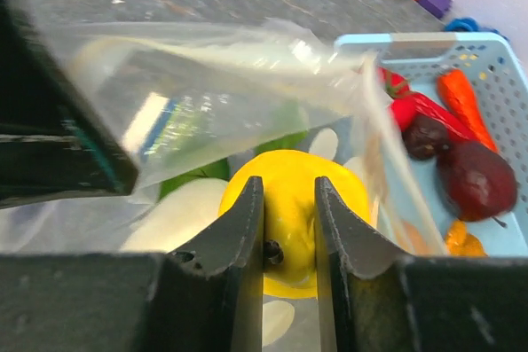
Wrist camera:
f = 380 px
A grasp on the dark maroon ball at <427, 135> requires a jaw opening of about 0.046 metres.
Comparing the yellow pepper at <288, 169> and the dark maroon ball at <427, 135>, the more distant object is the dark maroon ball.
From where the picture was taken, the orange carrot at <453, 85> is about 0.445 metres away.
